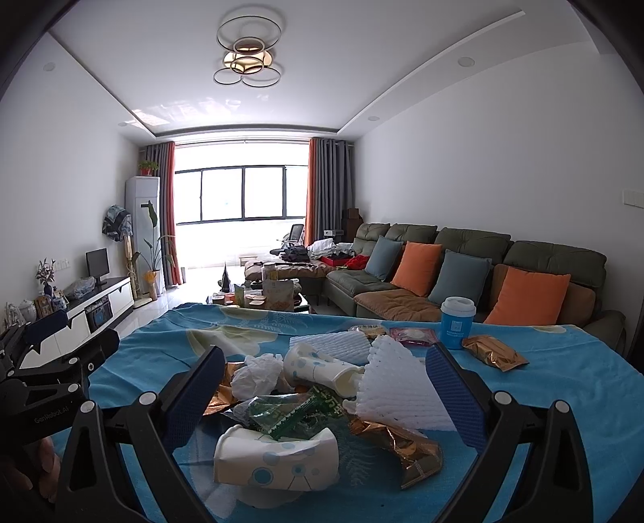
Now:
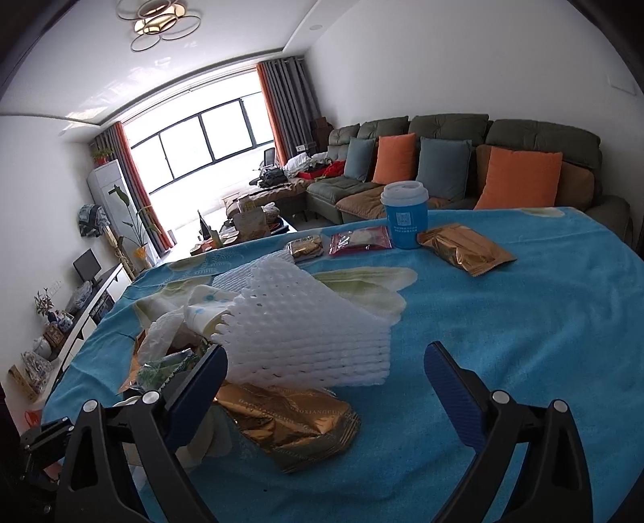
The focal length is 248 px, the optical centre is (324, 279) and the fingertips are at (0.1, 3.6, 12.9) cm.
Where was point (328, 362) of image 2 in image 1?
[430, 412]
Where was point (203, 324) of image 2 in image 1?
[332, 375]
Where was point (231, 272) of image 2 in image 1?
[309, 337]
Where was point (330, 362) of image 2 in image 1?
[431, 412]
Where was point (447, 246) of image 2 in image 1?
[484, 350]
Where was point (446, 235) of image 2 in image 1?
[483, 342]
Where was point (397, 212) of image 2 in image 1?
[453, 320]
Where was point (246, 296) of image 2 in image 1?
[375, 361]
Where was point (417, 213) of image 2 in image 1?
[466, 323]
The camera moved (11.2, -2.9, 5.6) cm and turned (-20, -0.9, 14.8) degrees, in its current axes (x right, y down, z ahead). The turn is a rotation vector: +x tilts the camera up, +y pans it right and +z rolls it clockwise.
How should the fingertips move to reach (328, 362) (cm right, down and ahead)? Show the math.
Match in image 1: (430, 412)
Lens distortion: too large to triangulate
Depth ≈ 14.5 cm
Right of the camera ≈ 0.2 cm
Down from the camera ≈ 5.1 cm
Offset = (right, down, depth) − fingertips = (0.2, 5.1, 14.5) − (0.1, 3.6, 12.9) = (0.1, 1.5, 1.6) cm
Is that point where the fingertips would close? maybe
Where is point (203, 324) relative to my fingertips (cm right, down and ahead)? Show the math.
Match in image 1: (332, 375)
Lens distortion: too large to triangulate
Depth ≈ 16.7 cm
Right of the camera ≈ -9.0 cm
Down from the camera ≈ 3.4 cm
Offset = (right, down, depth) − fingertips = (-9.0, 3.4, 16.7) − (0.1, 3.6, 12.9) = (-9.1, -0.2, 3.8) cm
Is that point where the fingertips would close? no
